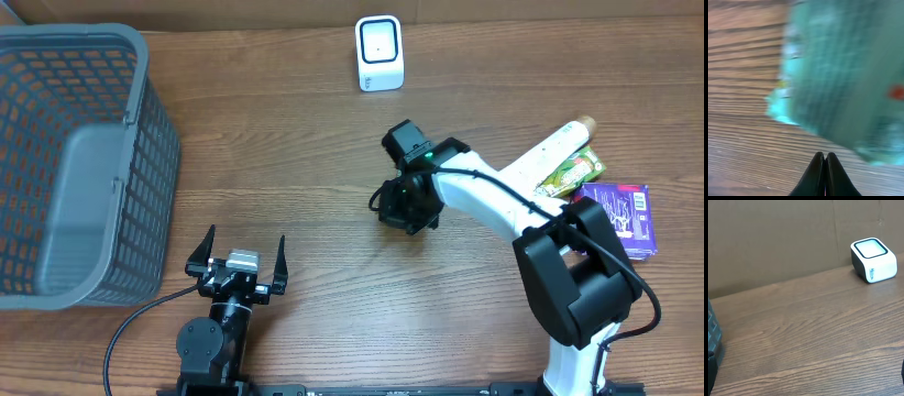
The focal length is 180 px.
Q1. I want to know how far the point at (731, 28) is from the camera. Tell me briefly.
A1. The camera is 4.0 inches from the point at (731, 28).

Q2. I need to know which of the point at (708, 167) and the teal snack packet near (880, 81) is farther from the camera. Tell me briefly.
A2. My answer is the point at (708, 167).

Q3. What is the direct line distance between the teal snack packet near (880, 81) and the point at (787, 54)? Tell me briefly.
A3. Roughly 1.9 inches in a straight line.

Q4. How far does the point at (813, 153) lie from the point of view of this shot? Tell me briefly.
A4. I'd estimate 5.0 inches.

